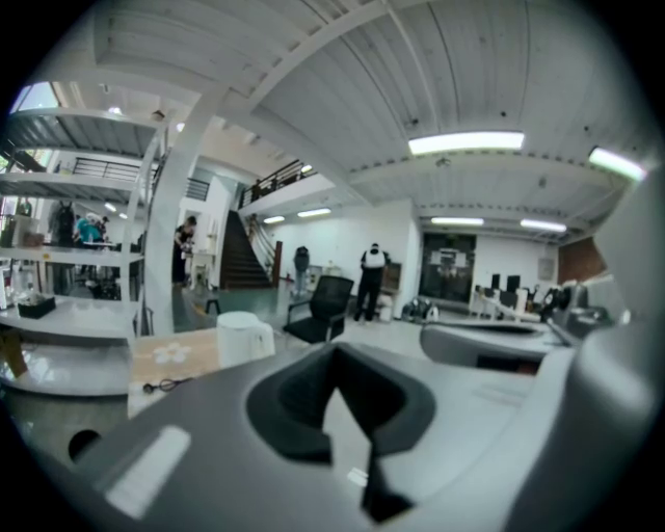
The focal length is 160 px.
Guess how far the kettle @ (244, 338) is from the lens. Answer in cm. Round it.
40
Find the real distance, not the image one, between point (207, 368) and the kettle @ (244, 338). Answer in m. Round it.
0.33
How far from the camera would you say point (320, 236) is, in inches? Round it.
180
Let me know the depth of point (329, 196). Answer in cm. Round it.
379
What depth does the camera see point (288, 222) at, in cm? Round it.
546
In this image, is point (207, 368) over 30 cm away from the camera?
Yes
